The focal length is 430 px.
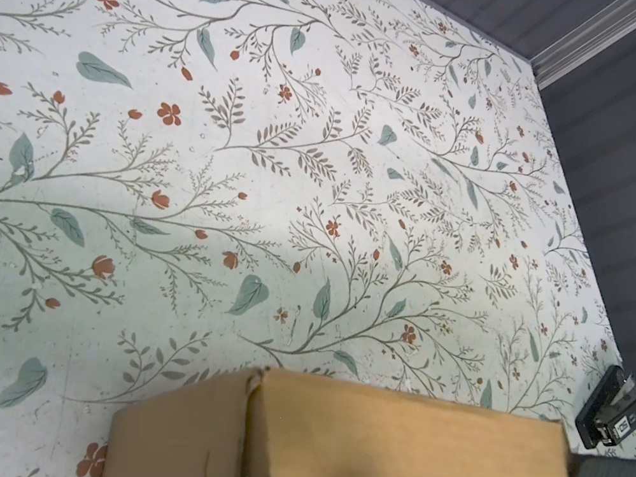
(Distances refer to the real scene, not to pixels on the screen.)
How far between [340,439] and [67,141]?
0.222 metres

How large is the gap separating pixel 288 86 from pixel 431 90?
211mm

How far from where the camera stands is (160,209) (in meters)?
0.262

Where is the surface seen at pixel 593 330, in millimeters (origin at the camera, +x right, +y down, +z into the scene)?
(358, 115, 560)

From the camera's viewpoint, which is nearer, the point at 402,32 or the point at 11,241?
the point at 11,241

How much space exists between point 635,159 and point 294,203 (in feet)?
1.985

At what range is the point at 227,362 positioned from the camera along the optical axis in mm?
255

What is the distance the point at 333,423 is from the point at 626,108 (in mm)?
773

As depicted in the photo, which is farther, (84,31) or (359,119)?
(359,119)

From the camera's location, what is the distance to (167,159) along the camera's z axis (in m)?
0.275

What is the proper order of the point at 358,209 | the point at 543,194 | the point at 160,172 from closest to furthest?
the point at 160,172 < the point at 358,209 < the point at 543,194

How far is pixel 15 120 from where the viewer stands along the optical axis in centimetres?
23.0

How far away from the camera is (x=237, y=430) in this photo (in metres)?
0.101

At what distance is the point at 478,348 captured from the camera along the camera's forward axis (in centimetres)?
40.5

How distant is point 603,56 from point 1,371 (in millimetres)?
861

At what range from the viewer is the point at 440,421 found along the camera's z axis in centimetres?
13.0

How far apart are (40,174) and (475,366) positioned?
1.200 ft

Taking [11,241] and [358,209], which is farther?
[358,209]

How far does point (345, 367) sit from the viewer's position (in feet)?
1.000

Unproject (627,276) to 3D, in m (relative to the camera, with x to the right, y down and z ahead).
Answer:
(0.466, 0.056, 0.653)

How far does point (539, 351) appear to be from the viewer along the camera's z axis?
465mm

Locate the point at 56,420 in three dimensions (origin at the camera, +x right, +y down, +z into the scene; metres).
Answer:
(-0.124, 0.081, 0.197)

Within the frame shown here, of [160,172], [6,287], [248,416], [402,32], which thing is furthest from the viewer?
[402,32]
